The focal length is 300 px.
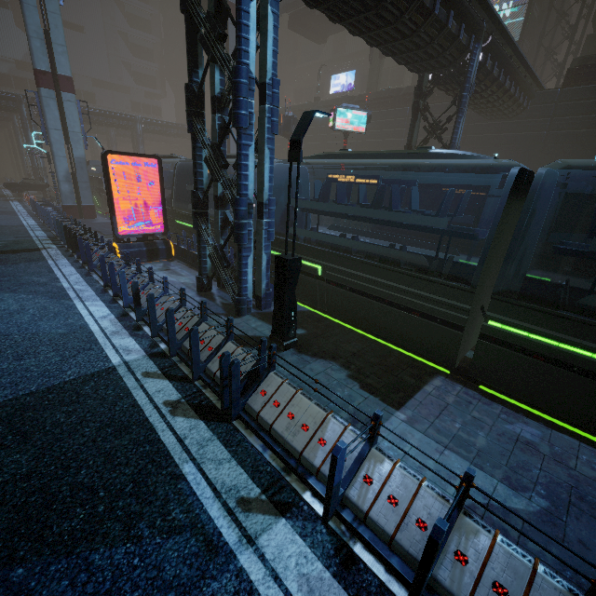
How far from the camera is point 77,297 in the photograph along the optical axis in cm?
1023

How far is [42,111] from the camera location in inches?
850

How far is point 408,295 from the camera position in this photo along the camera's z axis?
8023mm

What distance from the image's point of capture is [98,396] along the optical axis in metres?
5.89

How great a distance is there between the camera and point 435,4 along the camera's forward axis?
11.5 metres

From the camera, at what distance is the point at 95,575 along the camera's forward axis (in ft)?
10.9

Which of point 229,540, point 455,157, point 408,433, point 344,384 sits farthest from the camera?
point 455,157

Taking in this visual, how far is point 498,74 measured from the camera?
17656 mm

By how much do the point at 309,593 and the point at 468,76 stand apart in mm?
20745

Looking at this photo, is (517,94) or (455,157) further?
(517,94)

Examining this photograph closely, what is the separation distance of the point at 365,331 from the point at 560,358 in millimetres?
5787

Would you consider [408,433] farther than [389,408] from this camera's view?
No

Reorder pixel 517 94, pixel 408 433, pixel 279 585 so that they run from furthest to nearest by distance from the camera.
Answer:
pixel 517 94 > pixel 408 433 > pixel 279 585

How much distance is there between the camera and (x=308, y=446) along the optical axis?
462cm

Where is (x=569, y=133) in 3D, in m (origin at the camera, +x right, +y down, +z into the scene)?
(20.27, -12.27, 22.25)

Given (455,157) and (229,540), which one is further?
(455,157)

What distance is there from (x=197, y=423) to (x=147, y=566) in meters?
2.17

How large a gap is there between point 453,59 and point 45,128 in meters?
27.2

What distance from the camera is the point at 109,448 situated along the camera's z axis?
4812 millimetres

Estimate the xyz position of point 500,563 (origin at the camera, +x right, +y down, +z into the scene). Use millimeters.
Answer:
(2120, 2783, 3119)

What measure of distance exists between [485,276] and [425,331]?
1969mm

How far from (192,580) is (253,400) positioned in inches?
100

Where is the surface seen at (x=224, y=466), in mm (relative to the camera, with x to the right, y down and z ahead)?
(-1143, 2629, 4660)
